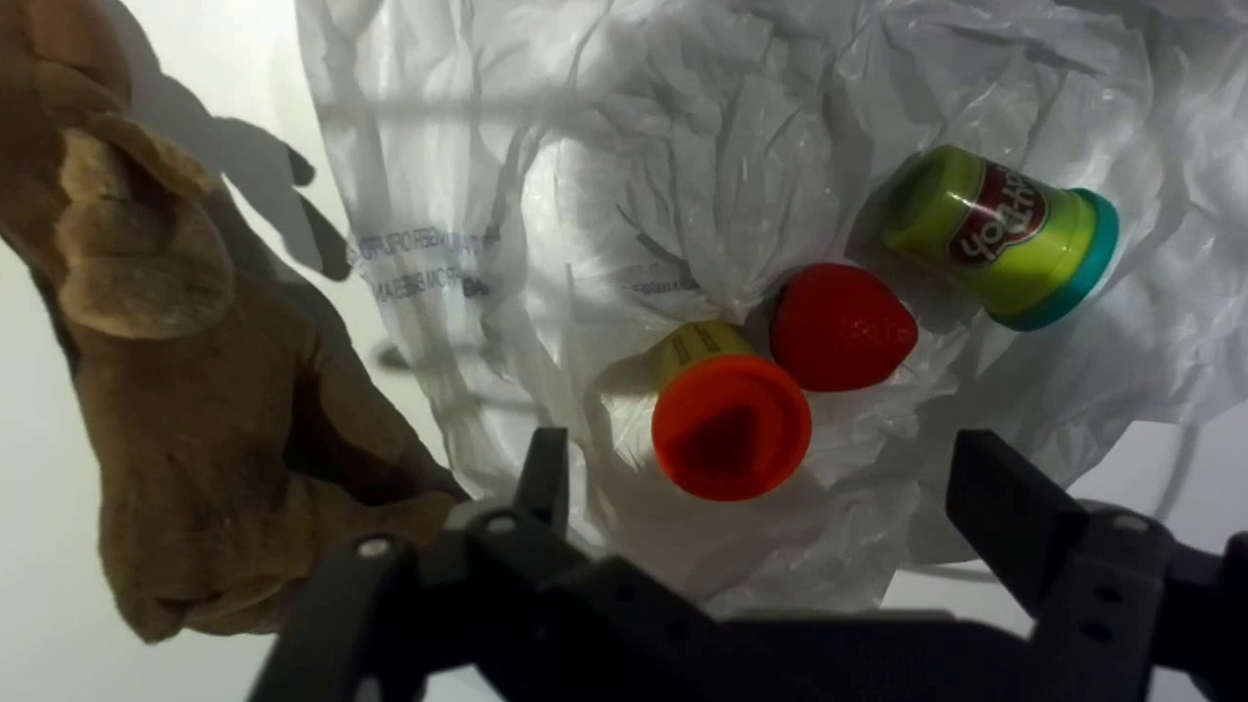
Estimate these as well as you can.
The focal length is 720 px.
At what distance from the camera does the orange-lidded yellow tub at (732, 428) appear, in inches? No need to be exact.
9 in

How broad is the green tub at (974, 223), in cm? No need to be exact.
4 cm

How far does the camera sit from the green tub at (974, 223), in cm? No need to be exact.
22 cm

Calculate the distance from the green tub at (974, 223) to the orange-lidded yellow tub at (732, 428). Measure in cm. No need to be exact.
10 cm

